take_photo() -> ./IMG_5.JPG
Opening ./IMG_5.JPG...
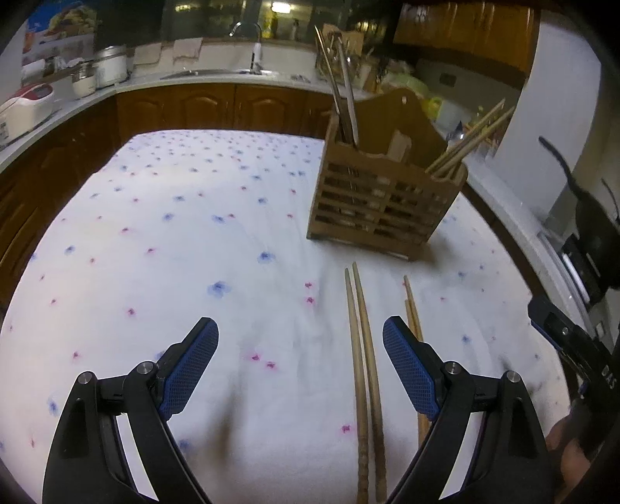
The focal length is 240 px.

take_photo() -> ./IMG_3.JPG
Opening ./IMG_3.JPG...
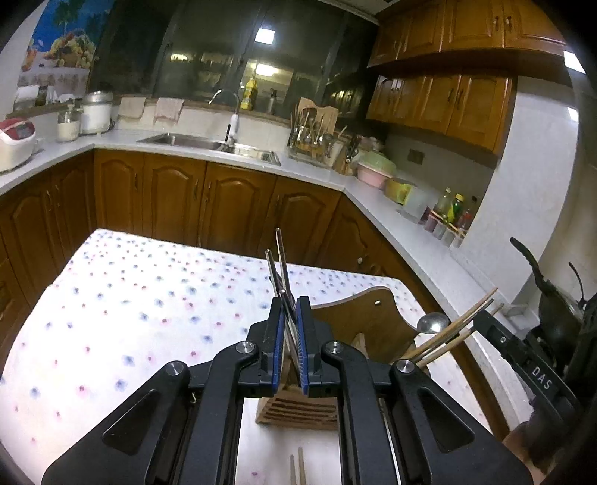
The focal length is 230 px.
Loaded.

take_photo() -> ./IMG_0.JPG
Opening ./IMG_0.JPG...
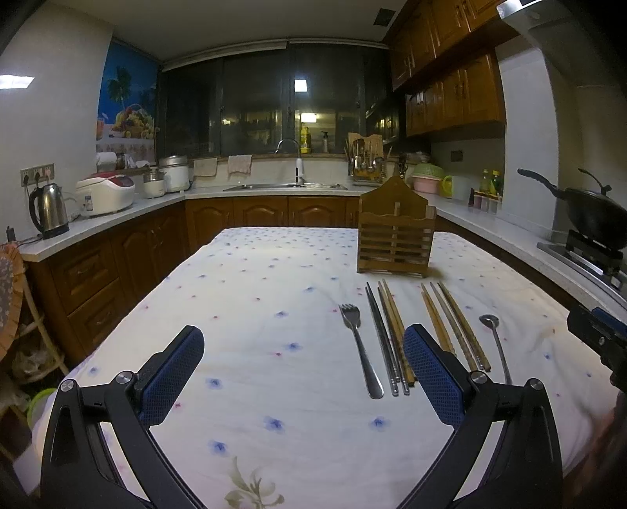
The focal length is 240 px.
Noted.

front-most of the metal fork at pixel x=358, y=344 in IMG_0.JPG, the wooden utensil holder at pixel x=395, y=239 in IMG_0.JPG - the metal fork
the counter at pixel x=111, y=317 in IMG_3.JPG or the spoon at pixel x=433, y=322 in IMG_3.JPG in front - the spoon
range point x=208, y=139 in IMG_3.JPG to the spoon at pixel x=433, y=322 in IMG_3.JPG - 154 centimetres
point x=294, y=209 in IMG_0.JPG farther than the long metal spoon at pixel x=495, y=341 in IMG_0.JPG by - 122 centimetres
